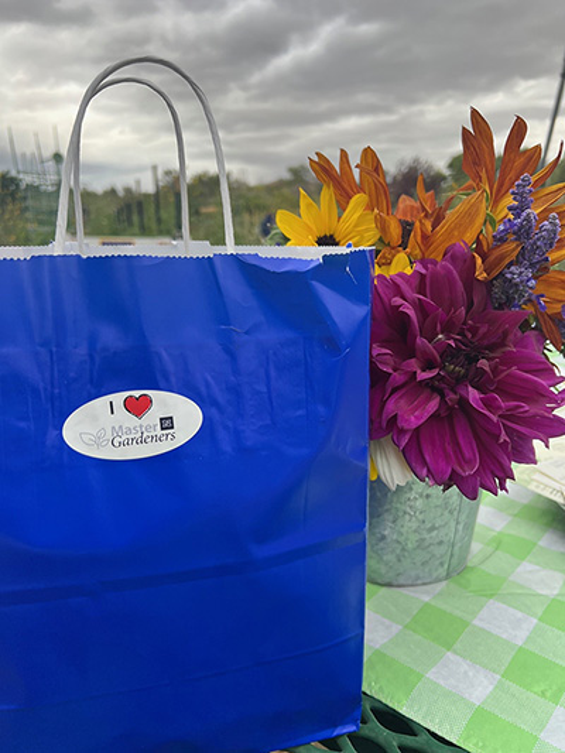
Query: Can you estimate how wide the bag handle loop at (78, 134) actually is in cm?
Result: roughly 7.9 cm
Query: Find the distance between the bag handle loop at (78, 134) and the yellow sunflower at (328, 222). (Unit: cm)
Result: roughly 16.0 cm
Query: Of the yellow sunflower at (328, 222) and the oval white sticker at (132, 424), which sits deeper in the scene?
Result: the yellow sunflower
